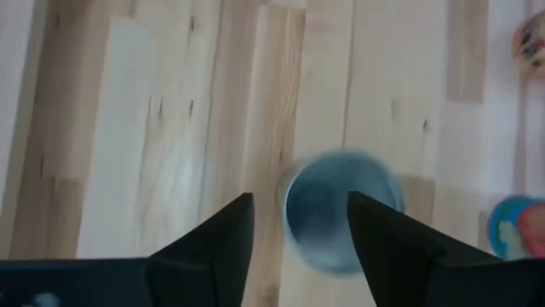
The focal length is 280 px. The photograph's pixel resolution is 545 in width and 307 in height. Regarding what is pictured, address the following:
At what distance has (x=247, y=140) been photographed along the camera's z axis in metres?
0.246

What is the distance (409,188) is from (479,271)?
0.223 metres

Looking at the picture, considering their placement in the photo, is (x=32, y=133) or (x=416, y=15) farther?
(x=416, y=15)

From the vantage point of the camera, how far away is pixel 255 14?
25.4 centimetres

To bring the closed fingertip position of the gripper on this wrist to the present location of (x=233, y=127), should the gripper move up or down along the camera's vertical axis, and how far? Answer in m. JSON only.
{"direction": "up", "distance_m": 0.045}

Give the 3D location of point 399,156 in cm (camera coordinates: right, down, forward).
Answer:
(11.4, 0.0, 25.2)

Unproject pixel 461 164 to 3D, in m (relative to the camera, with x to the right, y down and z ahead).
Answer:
(0.173, 0.007, 0.255)

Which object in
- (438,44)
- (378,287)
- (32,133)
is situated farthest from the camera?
(438,44)

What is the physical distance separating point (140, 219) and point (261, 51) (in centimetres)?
18.3

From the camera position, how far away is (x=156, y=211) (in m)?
0.237

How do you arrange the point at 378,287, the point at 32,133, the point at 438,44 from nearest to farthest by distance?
the point at 378,287 → the point at 32,133 → the point at 438,44

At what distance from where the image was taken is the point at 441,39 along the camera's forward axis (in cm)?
26.2

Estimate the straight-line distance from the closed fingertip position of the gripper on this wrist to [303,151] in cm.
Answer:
14.1

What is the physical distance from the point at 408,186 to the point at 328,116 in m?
0.097

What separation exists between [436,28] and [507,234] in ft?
0.641

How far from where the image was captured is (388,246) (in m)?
0.074

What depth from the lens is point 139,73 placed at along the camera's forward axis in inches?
9.62

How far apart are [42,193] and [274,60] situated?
0.232 m

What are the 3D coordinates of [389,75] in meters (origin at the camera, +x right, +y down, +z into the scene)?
(0.107, -0.076, 0.257)

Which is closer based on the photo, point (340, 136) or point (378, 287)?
point (378, 287)

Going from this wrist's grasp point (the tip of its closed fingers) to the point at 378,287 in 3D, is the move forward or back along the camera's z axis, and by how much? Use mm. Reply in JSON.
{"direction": "back", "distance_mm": 29}

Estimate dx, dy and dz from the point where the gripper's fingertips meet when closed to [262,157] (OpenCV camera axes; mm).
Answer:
(-21, -18, 136)

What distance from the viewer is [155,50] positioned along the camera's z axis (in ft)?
0.809

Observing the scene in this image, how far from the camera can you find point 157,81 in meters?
0.245

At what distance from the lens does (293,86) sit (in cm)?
25.1

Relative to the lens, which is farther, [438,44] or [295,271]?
[438,44]

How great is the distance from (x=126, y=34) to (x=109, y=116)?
0.076m
